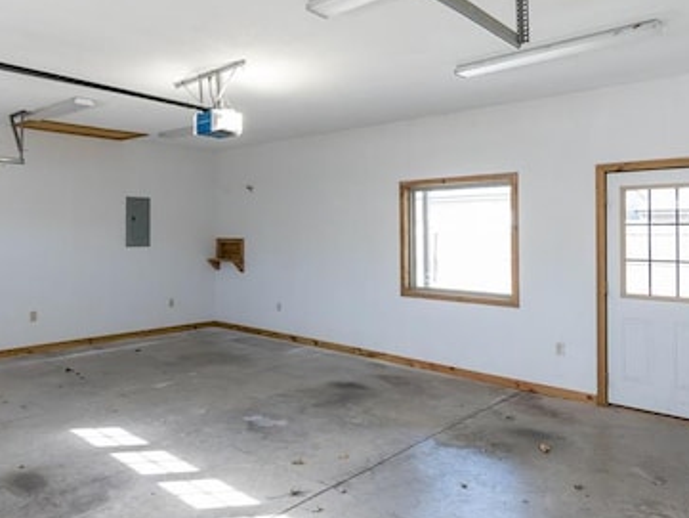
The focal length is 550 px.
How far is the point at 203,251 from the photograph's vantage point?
8.08 metres

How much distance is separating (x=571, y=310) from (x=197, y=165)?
17.2 feet

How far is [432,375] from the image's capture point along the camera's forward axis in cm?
590

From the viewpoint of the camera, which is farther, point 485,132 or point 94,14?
point 485,132

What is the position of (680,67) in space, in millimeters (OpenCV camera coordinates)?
(2422, -1423, 4460)

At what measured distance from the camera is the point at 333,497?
3137 mm

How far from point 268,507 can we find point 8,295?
4.53 meters

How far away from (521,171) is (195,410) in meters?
3.64

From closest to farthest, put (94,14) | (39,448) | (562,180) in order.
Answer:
(94,14) < (39,448) < (562,180)

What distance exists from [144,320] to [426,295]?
381 centimetres

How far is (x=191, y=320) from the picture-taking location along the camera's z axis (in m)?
7.94

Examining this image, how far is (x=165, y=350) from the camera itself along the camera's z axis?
656cm

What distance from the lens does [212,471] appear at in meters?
3.37

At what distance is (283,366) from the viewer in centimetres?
607

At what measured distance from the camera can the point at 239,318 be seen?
7939 mm

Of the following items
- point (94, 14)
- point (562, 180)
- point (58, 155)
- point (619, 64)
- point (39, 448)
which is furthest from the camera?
point (58, 155)

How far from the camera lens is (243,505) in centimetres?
299

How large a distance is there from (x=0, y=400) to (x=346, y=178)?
433cm

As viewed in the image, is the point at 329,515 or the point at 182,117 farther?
the point at 182,117

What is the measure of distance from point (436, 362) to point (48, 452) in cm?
385

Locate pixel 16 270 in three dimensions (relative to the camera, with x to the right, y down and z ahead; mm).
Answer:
(-3786, 138, 5867)

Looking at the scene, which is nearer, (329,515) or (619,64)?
(329,515)

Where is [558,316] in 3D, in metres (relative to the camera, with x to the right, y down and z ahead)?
(1.84, 0.49, 5.31)
